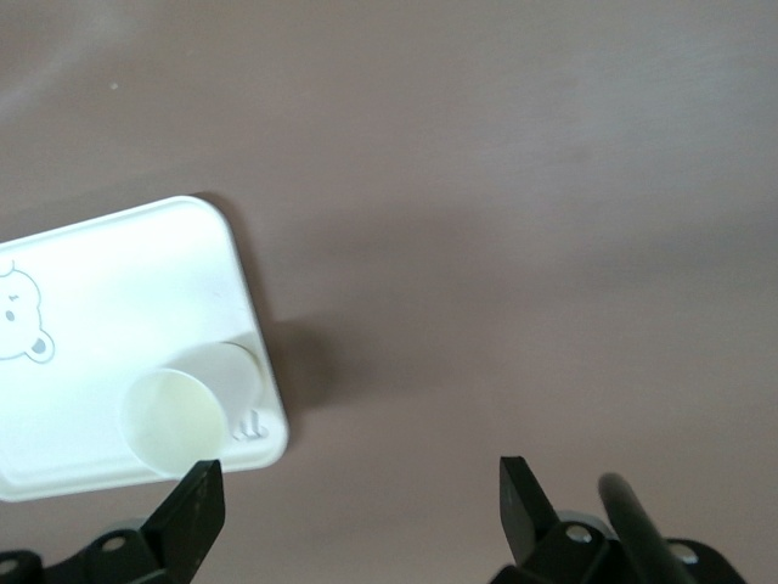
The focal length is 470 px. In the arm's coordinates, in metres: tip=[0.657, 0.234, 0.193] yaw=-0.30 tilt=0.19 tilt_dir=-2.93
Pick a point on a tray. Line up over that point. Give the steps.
Tray: at (106, 297)
Where the gripper would land: (417, 323)
Offset right in the picture ≈ -0.244 m
Offset up in the picture ≈ 0.016 m
Picture right, in the arm's axes = (cos(yaw), sin(yaw)) = (cos(-0.30), sin(-0.30)) = (0.955, -0.296)
Picture up, in the arm's axes = (-sin(yaw), cos(yaw)) = (0.296, 0.955)
Move = offset right × picture right + offset up × picture up = -0.244 × (0.955, -0.296) + 0.016 × (0.296, 0.955) = (-0.228, 0.088) m
New position = tip + move = (0.657, 0.234) + (-0.228, 0.088) = (0.429, 0.322) m
Distance to move = √((-0.228)² + 0.088²) = 0.244 m
Lined up before moving (within 0.02 m)? 0.244 ≥ 0.02, so no
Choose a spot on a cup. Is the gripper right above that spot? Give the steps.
Cup: at (172, 416)
Where the gripper would land: (417, 323)
Offset right in the picture ≈ -0.179 m
Offset up in the picture ≈ -0.068 m
Picture right, in the arm's axes = (cos(yaw), sin(yaw)) = (cos(-0.30), sin(-0.30)) = (0.955, -0.296)
Picture up, in the arm's axes = (-sin(yaw), cos(yaw)) = (0.296, 0.955)
Move = offset right × picture right + offset up × picture up = -0.179 × (0.955, -0.296) + (-0.068) × (0.296, 0.955) = (-0.191, -0.012) m
New position = tip + move = (0.657, 0.234) + (-0.191, -0.012) = (0.466, 0.222) m
Distance to move = √((-0.191)² + (-0.012)²) = 0.191 m
Lined up (within 0.02 m)? 0.191 ≥ 0.02, so no
